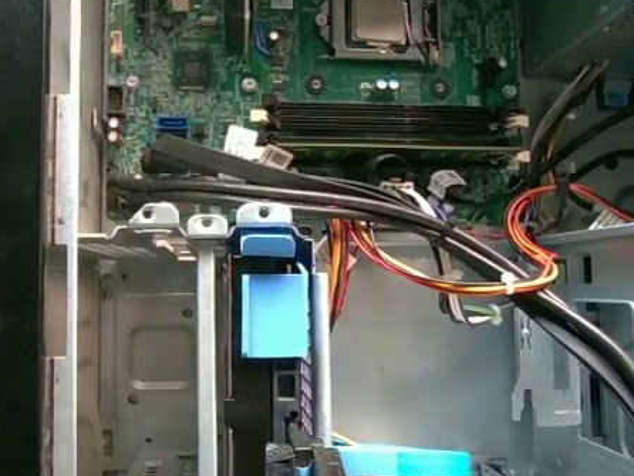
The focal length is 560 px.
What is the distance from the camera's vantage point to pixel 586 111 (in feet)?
1.192

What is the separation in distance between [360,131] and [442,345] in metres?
0.139

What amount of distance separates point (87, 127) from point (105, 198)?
4.0 centimetres

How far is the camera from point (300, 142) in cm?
29.8

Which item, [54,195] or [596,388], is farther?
[596,388]

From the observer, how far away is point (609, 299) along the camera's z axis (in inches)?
10.80

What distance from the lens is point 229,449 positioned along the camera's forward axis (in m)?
0.173

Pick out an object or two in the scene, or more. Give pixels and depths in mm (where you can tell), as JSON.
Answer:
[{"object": "disk", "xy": [275, 306], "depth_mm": 174}, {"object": "light blue flat cable", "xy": [405, 461]}]

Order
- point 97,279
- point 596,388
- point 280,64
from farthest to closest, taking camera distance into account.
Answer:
point 596,388 → point 280,64 → point 97,279

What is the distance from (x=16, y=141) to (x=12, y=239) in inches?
1.07

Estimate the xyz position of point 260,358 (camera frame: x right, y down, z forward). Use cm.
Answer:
(-1.8, 3.8, 17.5)

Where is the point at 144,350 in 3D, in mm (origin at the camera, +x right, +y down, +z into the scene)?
(-99, 64, 313)

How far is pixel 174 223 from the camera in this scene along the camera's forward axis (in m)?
0.170

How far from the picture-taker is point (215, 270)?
17.8 cm

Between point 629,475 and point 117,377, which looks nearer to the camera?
point 629,475

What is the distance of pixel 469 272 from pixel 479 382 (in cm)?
8.9

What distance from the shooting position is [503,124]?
1.086ft

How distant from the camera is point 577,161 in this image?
363 millimetres
